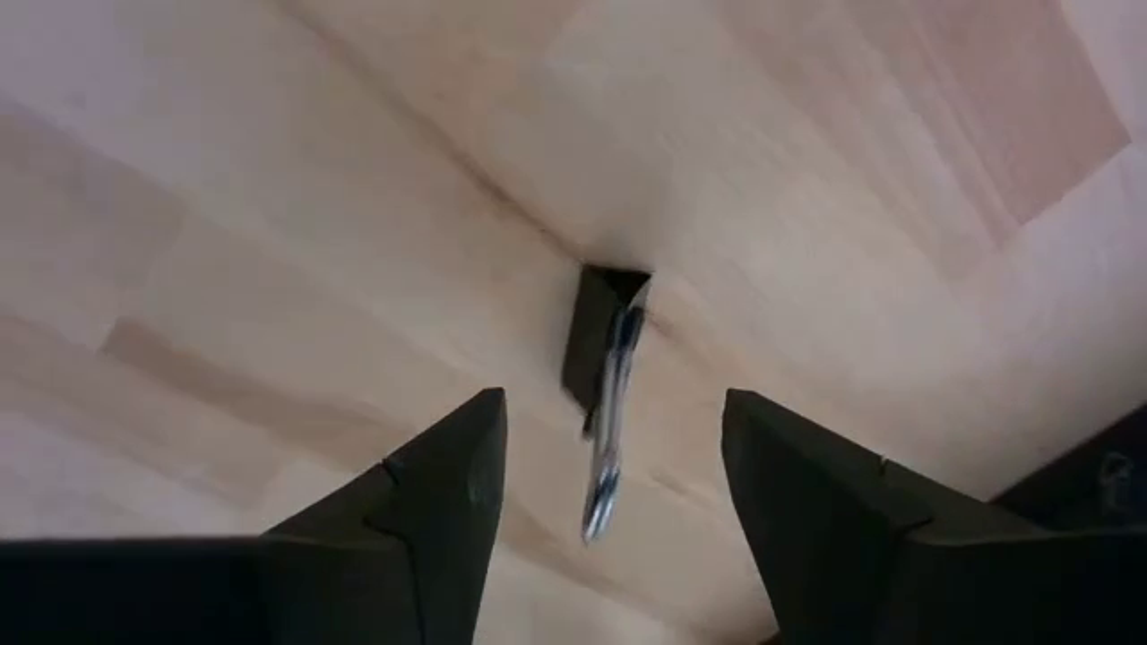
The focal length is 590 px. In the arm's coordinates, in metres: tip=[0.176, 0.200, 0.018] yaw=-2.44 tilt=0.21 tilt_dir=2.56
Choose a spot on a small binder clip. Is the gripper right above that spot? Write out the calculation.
Small binder clip: at (603, 387)
Where the gripper would land: (612, 342)
Offset right in the picture ≈ -0.001 m
Offset up in the picture ≈ -0.011 m
Picture right, in the arm's axes = (cos(yaw), sin(yaw)) = (cos(-2.44), sin(-2.44)) = (-0.764, -0.645)
Picture up, in the arm's axes = (-sin(yaw), cos(yaw)) = (0.645, -0.764)
Move = offset right × picture right + offset up × picture up = -0.001 × (-0.764, -0.645) + (-0.011) × (0.645, -0.764) = (-0.006, 0.009) m
Goal = tip + move = (0.176, 0.200) + (-0.006, 0.009) = (0.170, 0.209) m
Length of the move = √((-0.006)² + 0.009²) = 0.011 m
Lined up (within 0.02 m)? 0.011 < 0.02, so yes
